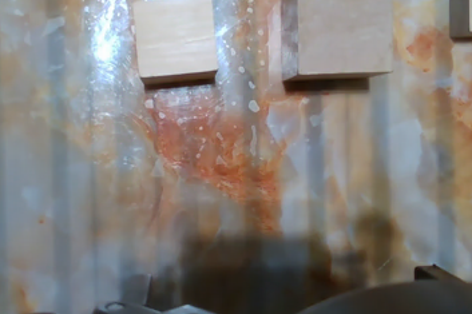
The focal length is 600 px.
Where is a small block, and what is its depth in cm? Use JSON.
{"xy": [175, 30], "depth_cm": 37.7}
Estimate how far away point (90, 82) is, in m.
0.43
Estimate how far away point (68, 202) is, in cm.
42.8
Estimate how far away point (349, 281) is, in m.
0.43
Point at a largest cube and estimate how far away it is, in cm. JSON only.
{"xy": [336, 38], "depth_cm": 36.5}
